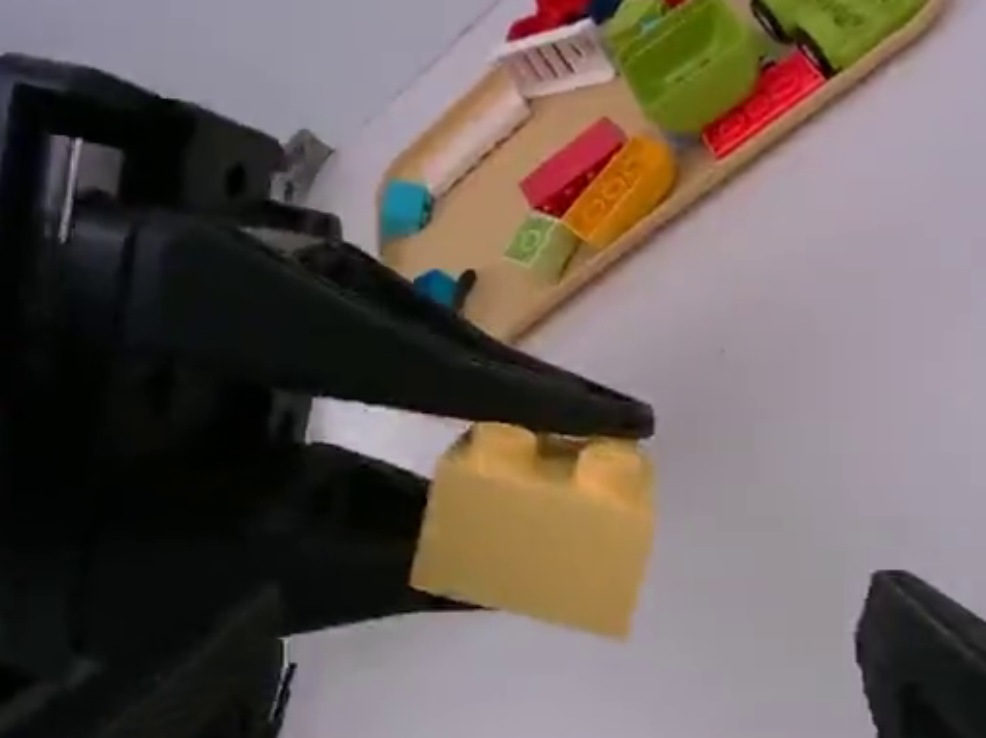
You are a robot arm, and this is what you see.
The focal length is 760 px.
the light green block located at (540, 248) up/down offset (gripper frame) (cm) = down: 7
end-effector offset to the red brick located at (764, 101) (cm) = right: 10 / up: 1 / forward: 33
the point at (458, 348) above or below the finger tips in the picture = above
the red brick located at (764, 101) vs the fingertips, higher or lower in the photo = higher
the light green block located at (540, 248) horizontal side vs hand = left
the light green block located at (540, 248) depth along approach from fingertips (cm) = 33
